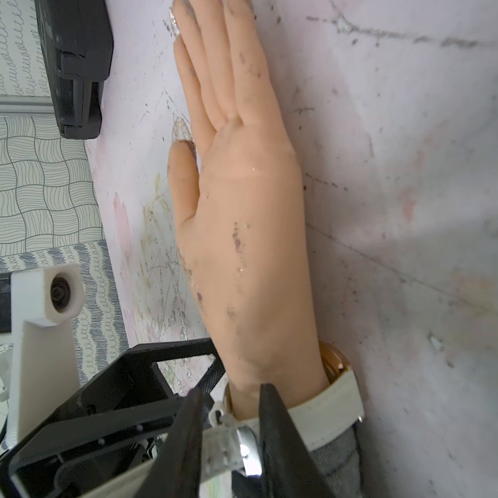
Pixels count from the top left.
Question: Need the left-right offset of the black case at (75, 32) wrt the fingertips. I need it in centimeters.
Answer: Left: 17.2 cm.

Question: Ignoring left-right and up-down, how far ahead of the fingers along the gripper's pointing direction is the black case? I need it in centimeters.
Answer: 30.9 cm.

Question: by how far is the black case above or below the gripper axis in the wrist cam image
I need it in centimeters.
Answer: Up: 14.6 cm.

